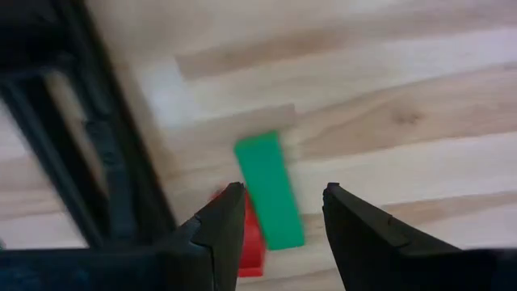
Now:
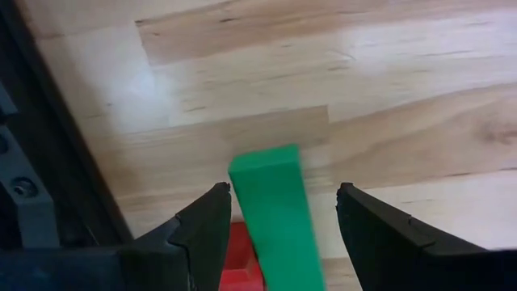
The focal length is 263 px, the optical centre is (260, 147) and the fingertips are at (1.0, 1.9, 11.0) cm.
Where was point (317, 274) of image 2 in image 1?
[298, 227]
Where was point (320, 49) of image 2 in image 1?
[289, 68]
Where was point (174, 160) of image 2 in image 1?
[197, 143]
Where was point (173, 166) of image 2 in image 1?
[196, 147]
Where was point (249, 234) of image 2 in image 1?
[249, 195]
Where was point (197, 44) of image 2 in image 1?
[212, 68]
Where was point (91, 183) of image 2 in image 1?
[145, 161]
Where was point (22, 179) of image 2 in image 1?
[110, 154]
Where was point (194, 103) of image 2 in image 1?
[209, 105]
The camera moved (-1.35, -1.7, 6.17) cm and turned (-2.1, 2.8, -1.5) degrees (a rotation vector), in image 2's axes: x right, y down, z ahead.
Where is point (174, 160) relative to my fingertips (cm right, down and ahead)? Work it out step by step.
Match in image 1: (197, 143)
Lens distortion: small
Corrected for the turn = (197, 143) rotated by (2.1, -2.8, 1.5) degrees = (183, 131)
Parallax in y = 131 - 160 = -29 px
Pixels from centre = 131 - 147 = -16 px
Depth = (focal length * move down - pixels from centre * move ahead) / parallax = (263 * (-1.7) - (-16) * 6.17) / (-29) = (-447.1 - (-98.72)) / (-29) = -348.38 / (-29) = 12.0 cm
Right of the camera = (x - centre x) * depth / focal length = (174 - 260) * 12.0 / 263 = -3.9 cm
Down from the camera = (y - centre y) * depth / focal length = (160 - 147) * 12.0 / 263 = 0.6 cm
Offset = (right, down, depth) - fingertips = (-3.9, 0.6, 12.0) - (1.0, 1.9, 11.0) = (-4.9, -1.3, 1.0) cm
Would closing now pinch that exact spot? maybe
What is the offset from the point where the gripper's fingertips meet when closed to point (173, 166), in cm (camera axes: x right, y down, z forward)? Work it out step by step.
Match in image 1: (196, 147)
Lens distortion: small
Corrected for the turn = (196, 147) rotated by (2.1, -2.8, 1.5) degrees = (182, 135)
Parallax in y = 135 - 166 = -31 px
Pixels from centre = 135 - 147 = -12 px
Depth = (focal length * move down - pixels from centre * move ahead) / parallax = (263 * (-1.7) - (-12) * 6.17) / (-31) = (-447.1 - (-74.04)) / (-31) = -373.06 / (-31) = 12.0 cm
Right of the camera = (x - centre x) * depth / focal length = (173 - 260) * 12.0 / 263 = -4.0 cm
Down from the camera = (y - centre y) * depth / focal length = (166 - 147) * 12.0 / 263 = 0.9 cm
Offset = (right, down, depth) - fingertips = (-4.0, 0.9, 12.0) - (1.0, 1.9, 11.0) = (-5.0, -1.0, 1.0) cm
Would closing now pinch that exact spot? no
